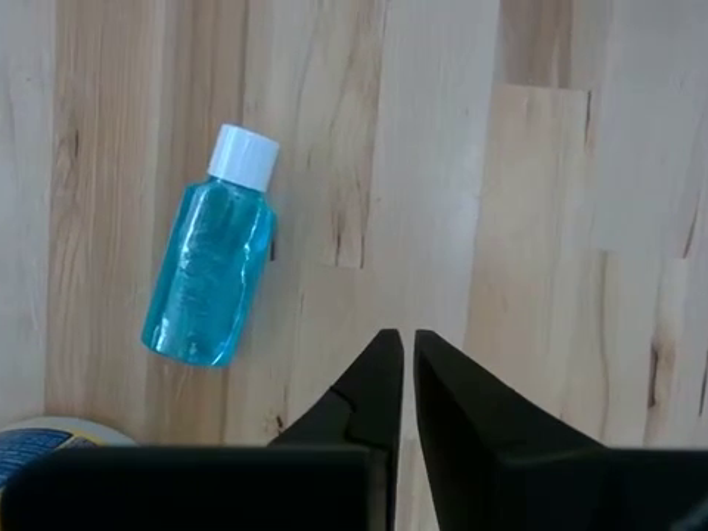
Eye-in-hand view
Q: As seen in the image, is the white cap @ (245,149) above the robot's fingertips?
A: Yes.
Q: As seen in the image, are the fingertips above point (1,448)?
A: Yes.
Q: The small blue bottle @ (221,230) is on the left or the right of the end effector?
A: left
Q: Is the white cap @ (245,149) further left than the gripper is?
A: Yes.
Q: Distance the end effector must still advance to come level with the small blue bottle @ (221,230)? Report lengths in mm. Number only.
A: 74
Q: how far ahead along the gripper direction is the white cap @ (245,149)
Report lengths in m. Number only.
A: 0.081
